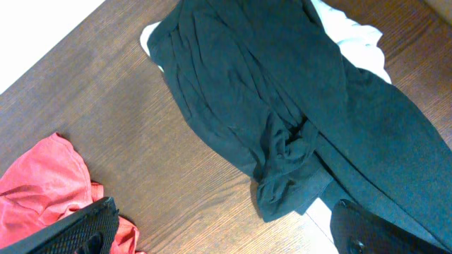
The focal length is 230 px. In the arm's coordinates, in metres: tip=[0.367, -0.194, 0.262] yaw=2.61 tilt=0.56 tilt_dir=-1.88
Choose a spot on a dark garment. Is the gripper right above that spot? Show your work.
Dark garment: at (306, 121)
Where the gripper would land: (248, 168)
Offset right in the picture ≈ 0.088 m
Offset up in the picture ≈ 0.071 m
Picture right, in the arm's axes = (cos(yaw), sin(yaw)) = (cos(2.61), sin(2.61)) = (-0.862, 0.507)
Picture up, in the arm's axes = (-sin(yaw), cos(yaw)) = (-0.507, -0.862)
Move = offset right * picture right + offset up * picture up = 0.088 * (-0.862, 0.507) + 0.071 * (-0.507, -0.862) = (-0.112, -0.017) m
New position = tip + move = (0.367, -0.194) + (-0.112, -0.017) = (0.255, -0.211) m
Length of the move = sqrt((-0.112)^2 + (-0.017)^2) = 0.113 m
Lined up (within 0.02 m)? 0.113 >= 0.02, so no
